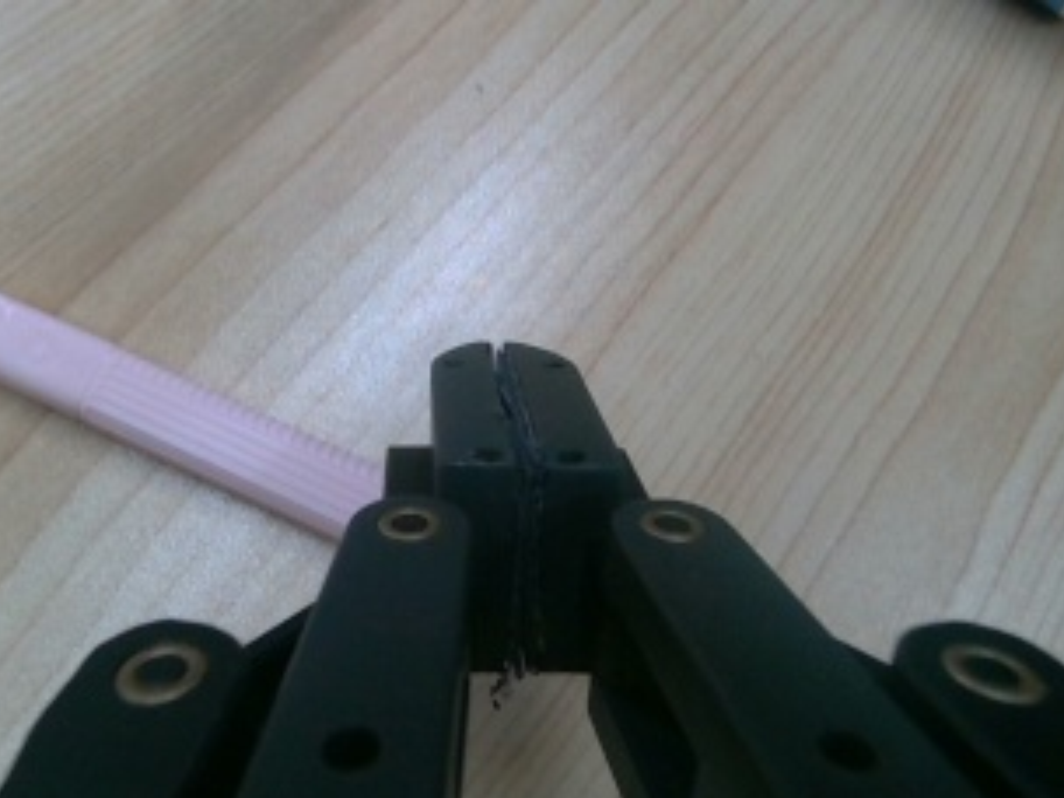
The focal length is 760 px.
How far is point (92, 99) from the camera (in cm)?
13.7
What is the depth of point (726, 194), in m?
0.141
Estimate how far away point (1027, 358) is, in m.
0.134
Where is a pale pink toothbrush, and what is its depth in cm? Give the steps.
Pixel: (61, 362)
Opposite edges: (17, 385), (49, 315)
Size in pixels = √((49 - 17)² + (385 - 315)²) = 77 px
Actual size ≈ 1.2 cm
Depth = focal length · actual size / size in pixels = 760 · 1.2 / 77 = 11.8 cm
